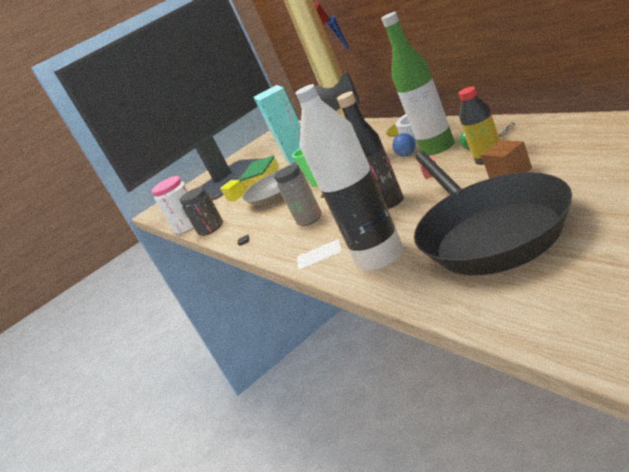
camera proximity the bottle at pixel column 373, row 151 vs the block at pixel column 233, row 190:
the bottle
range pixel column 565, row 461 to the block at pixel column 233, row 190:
1.03 meters
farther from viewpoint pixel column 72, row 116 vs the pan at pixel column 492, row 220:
pixel column 72, row 116
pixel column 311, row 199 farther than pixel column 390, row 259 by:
0.26 meters
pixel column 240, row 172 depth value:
1.84 meters
